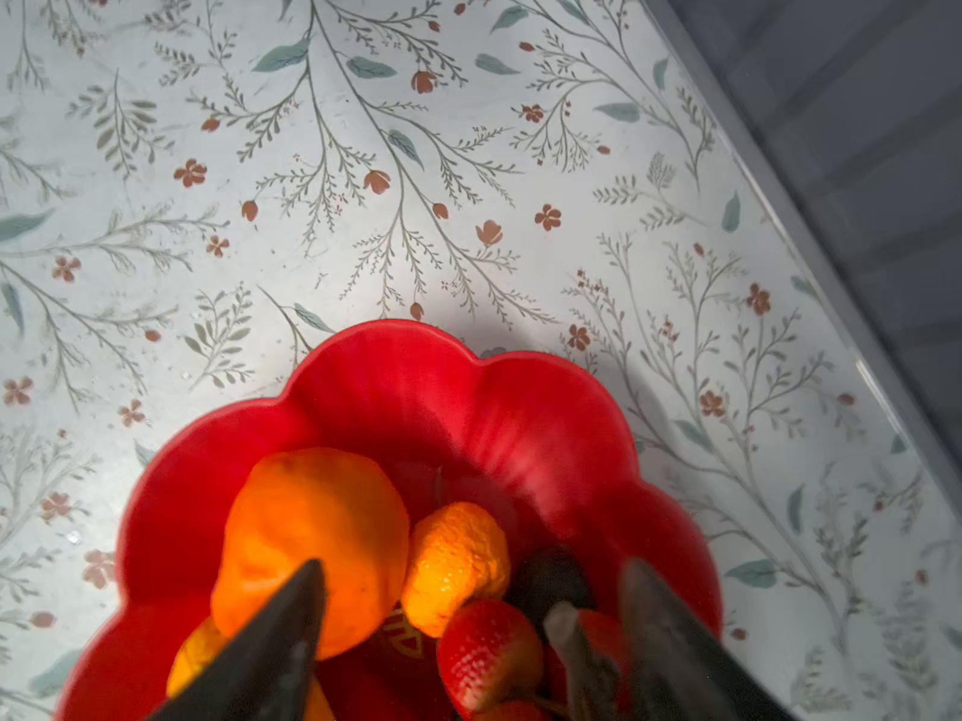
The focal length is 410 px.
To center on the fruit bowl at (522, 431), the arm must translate right.
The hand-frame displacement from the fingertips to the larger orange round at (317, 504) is 5.5 cm to the left, 2.5 cm down and 4.6 cm forward.
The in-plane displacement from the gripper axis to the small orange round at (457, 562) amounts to 0.6 cm to the left and 6.4 cm down.
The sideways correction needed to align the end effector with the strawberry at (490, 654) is 0.7 cm to the right.
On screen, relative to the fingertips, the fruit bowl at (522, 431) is higher.
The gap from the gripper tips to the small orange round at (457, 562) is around 8.4 cm.
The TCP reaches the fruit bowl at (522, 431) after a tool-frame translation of 2.5 cm to the right, 3.8 cm down and 10.2 cm forward.
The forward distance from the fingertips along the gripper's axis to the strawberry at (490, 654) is 2.2 cm.
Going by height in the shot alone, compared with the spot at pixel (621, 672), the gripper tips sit higher.
